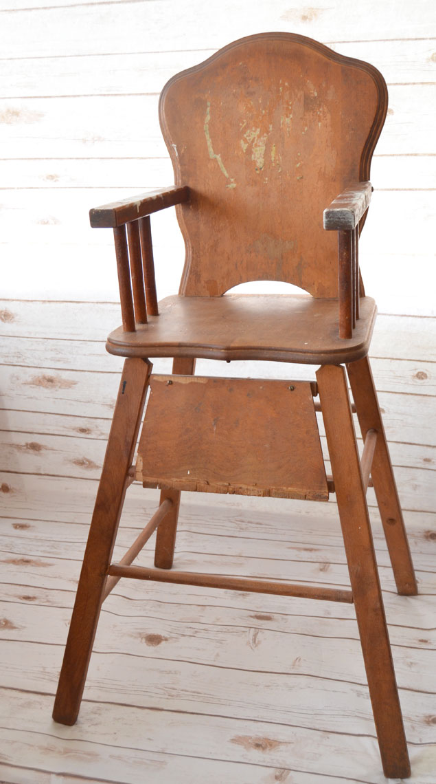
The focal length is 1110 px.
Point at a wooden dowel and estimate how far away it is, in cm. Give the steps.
Location: (231, 582)
Edges: (109, 569), (351, 597)
Span in pixels = sqrt((351 - 109)**2 + (597 - 569)**2) = 244 px
Real span ~ 33.9 cm
Distance from the camera = focal length * real span / span in pixels = 1110 * 33.9 / 244 = 154.2 cm
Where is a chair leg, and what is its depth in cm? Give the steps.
Location: (100, 538)
Edges: (62, 723), (141, 359)
Span in pixels = sqrt((141 - 62)**2 + (723 - 359)**2) = 372 px
Real span ~ 52.6 cm
Distance from the camera = focal length * real span / span in pixels = 1110 * 52.6 / 372 = 157.0 cm
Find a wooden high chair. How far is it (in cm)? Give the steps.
Location: (250, 428)
Edges: (267, 33), (387, 774)
Span in pixels = sqrt((387 - 267)**2 + (774 - 33)**2) = 751 px
Real span ~ 110.2 cm
Distance from the camera = focal length * real span / span in pixels = 1110 * 110.2 / 751 = 162.9 cm
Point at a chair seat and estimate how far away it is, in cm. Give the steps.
Location: (247, 329)
Edges: (109, 336), (372, 327)
Span in pixels = sqrt((372 - 109)**2 + (336 - 327)**2) = 263 px
Real span ~ 37.0 cm
Distance from the camera = focal length * real span / span in pixels = 1110 * 37.0 / 263 = 156.2 cm
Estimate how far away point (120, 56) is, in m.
1.995
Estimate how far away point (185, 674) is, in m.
1.704
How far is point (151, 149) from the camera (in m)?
2.029
